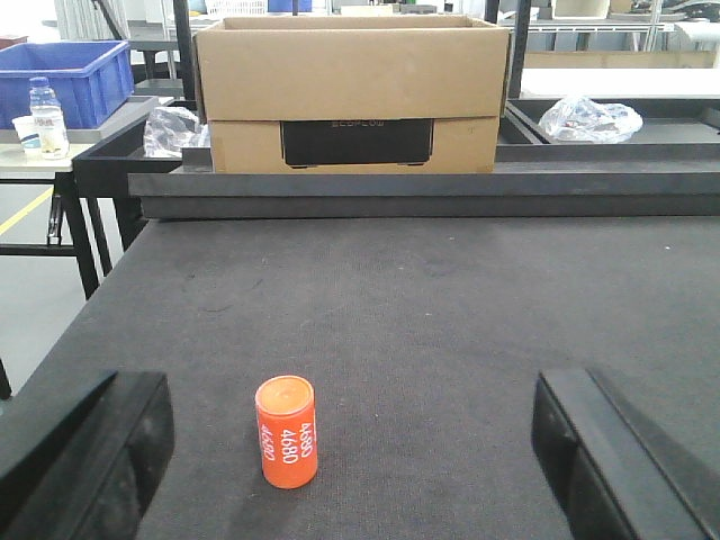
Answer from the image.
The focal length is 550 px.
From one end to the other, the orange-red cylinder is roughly 8.6 centimeters.
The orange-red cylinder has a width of 4.3 centimeters.
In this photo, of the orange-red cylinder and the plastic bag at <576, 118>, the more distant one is the plastic bag.
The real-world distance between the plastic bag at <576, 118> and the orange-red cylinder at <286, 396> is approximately 145.4 centimeters.
